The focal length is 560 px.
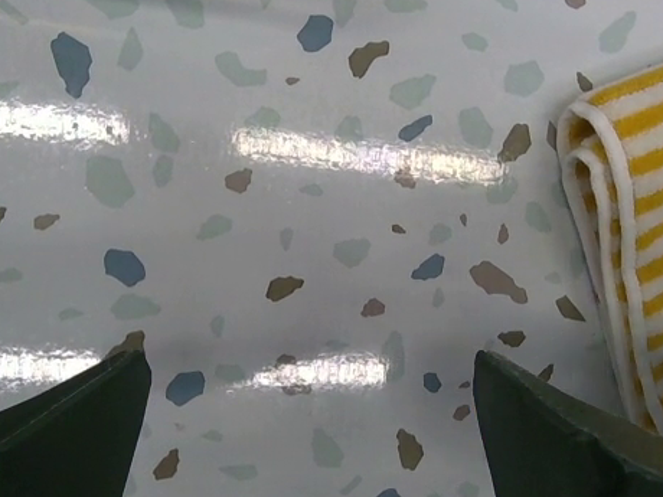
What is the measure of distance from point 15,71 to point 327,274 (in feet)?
0.43

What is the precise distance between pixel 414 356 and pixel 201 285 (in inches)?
3.66

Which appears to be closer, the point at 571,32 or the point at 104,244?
the point at 104,244

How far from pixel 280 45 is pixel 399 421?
15.9 cm

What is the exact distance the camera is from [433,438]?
0.788 feet

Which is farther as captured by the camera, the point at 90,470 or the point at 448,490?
the point at 448,490

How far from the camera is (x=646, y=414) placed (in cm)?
24.4

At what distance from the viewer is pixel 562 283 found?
251 mm

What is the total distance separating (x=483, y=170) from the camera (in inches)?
9.39

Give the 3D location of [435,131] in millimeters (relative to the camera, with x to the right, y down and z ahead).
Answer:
(43, -48, 232)

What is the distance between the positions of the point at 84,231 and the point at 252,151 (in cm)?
6.8

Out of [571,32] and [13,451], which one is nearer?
[13,451]

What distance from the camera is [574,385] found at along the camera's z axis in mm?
256

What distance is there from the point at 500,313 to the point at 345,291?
0.07 metres

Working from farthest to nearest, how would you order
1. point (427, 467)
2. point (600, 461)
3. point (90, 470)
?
point (427, 467), point (90, 470), point (600, 461)

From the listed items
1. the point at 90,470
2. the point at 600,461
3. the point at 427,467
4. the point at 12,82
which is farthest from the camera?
the point at 427,467

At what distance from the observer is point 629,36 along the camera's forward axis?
0.25 m

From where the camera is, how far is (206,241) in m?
0.21

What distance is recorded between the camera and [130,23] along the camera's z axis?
8.00 inches

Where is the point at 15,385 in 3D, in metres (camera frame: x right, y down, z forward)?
(-0.114, 0.049, 0.200)

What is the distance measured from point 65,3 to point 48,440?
0.531ft

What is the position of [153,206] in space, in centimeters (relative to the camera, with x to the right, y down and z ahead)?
(-6.5, -1.5, 20.8)

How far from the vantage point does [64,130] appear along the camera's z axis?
20.0cm
